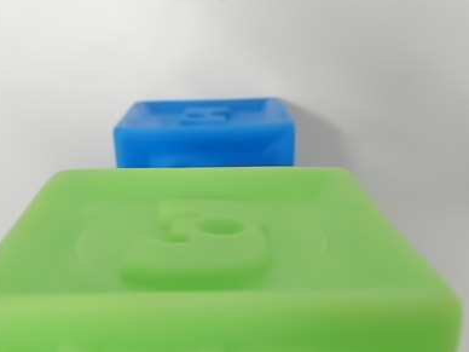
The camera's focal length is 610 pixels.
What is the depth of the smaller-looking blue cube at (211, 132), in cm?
18.1
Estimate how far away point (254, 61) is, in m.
0.22
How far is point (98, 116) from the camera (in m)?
0.23
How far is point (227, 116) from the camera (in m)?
0.20
